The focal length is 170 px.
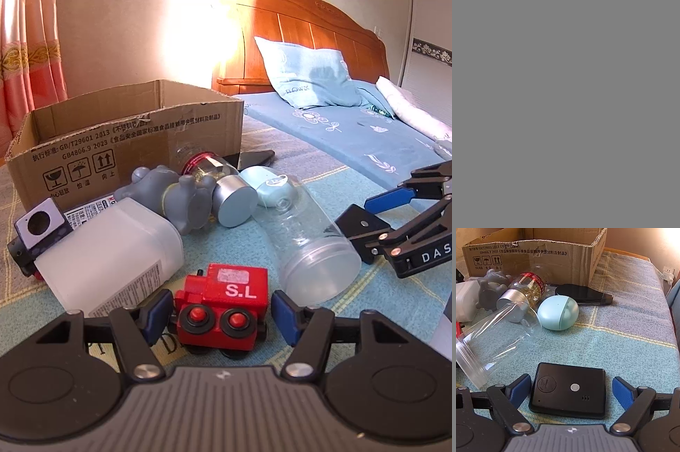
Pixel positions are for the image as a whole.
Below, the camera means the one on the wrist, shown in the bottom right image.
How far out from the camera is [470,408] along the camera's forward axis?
64 mm

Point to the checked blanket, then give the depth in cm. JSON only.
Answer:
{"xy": [623, 328], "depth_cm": 21.5}

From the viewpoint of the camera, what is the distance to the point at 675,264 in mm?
918

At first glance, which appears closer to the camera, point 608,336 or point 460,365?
point 460,365

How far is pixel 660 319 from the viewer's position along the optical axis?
0.760 ft

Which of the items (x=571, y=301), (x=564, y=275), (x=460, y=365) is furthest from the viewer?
(x=564, y=275)

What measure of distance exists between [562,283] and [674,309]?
2.890ft

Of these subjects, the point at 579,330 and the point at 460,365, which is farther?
the point at 579,330

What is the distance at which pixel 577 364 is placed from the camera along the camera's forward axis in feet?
0.58

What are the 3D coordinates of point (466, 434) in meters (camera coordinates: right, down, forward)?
(-0.036, 0.033, 0.045)

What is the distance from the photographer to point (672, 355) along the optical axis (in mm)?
186

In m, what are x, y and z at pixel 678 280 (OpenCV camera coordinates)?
(0.703, -0.381, 0.868)

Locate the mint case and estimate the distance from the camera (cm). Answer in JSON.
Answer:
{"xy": [558, 313], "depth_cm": 19.7}

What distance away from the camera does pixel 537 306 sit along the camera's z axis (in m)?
0.24

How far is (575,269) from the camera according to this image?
239mm

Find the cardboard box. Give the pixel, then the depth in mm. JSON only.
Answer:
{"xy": [537, 253], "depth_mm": 234}

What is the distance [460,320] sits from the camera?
0.665 feet

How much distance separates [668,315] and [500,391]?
261mm

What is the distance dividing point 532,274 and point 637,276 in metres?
0.23

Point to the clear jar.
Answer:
(496,340)

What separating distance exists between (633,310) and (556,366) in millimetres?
155
